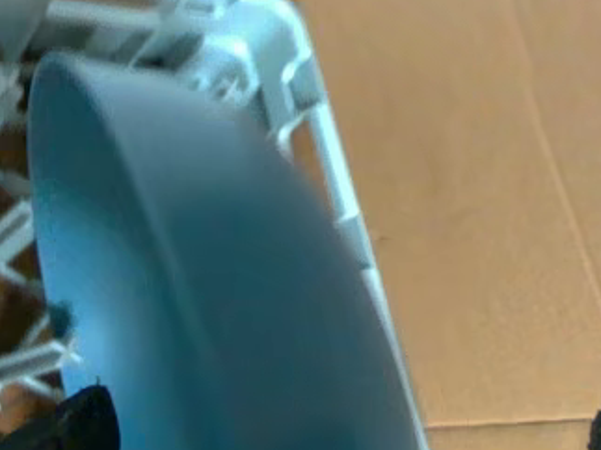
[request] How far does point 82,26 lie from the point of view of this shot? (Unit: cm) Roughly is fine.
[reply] 31 cm
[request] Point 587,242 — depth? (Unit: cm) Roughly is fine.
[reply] 34 cm
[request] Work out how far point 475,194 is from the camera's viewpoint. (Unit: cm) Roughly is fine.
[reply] 40 cm
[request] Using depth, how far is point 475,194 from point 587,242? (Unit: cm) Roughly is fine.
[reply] 8 cm
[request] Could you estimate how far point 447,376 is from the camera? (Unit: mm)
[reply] 437 mm
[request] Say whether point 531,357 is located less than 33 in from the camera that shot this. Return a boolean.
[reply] true
